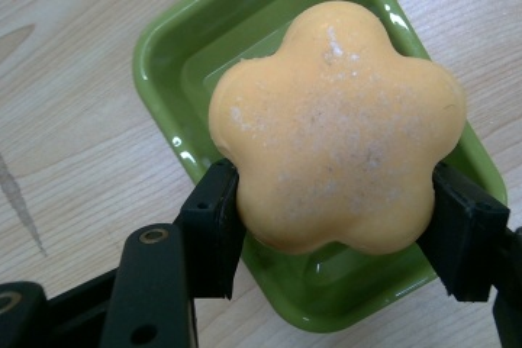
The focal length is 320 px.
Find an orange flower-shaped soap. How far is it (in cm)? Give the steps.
Location: (337, 116)
Edges: (236, 65), (430, 215)
Span in pixels = sqrt((430 - 236)^2 + (215 - 65)^2) = 245 px
Actual span: about 6.2 cm
Distance = focal length * actual span / span in pixels = 320 * 6.2 / 245 = 8.1 cm
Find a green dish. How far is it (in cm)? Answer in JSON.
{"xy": [326, 286], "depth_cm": 14.2}
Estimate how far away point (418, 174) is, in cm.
7.8
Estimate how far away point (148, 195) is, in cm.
15.0
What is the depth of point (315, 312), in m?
0.125
